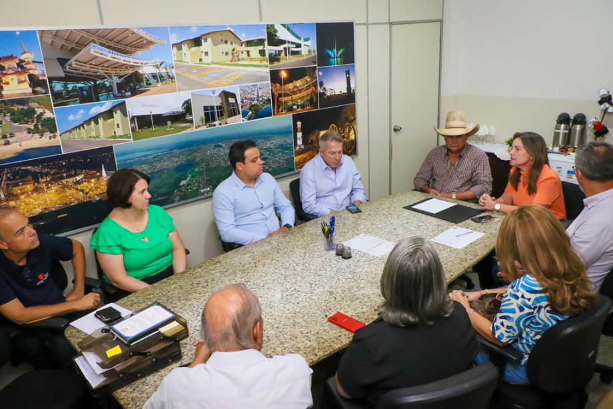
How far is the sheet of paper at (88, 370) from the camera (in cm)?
167.6
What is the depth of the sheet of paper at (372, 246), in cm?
272.1
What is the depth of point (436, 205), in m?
3.373
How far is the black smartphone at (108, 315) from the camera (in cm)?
204.7
